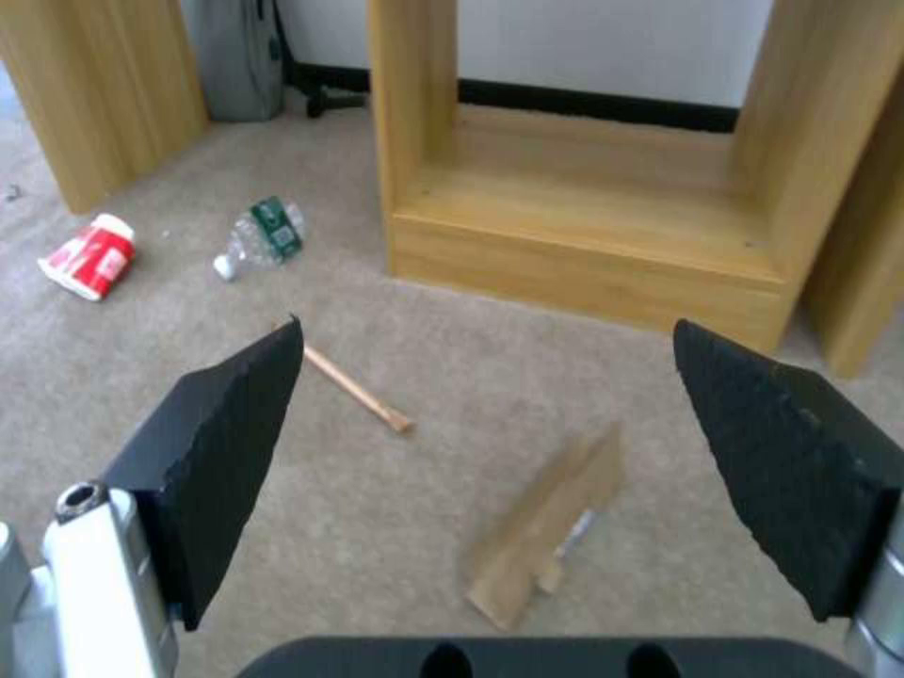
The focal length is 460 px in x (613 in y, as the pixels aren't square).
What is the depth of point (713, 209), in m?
0.701
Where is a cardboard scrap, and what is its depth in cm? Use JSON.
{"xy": [546, 532], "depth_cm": 45.6}
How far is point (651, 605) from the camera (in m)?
0.432
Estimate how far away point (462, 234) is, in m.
0.680
